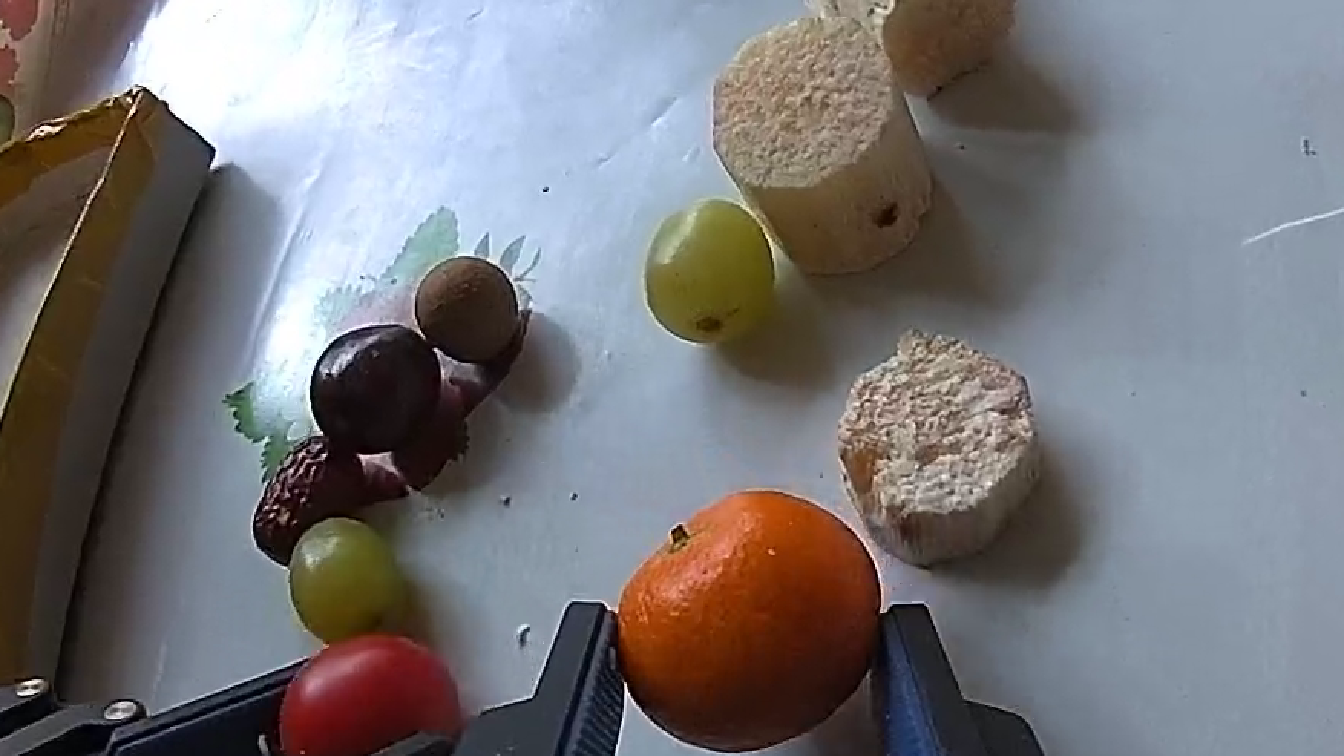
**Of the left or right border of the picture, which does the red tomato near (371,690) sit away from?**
right

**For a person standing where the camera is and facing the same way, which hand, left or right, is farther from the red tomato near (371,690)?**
right

